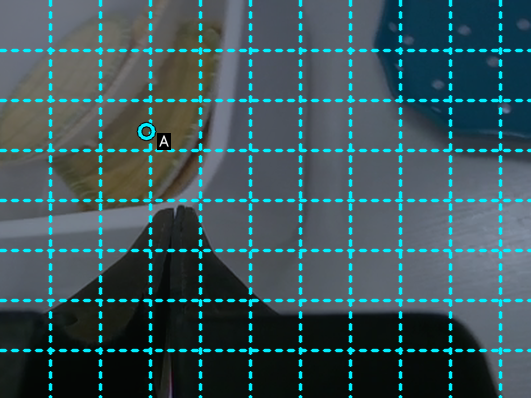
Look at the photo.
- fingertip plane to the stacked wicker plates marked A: 22.2 cm
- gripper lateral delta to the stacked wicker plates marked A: left by 3.5 cm
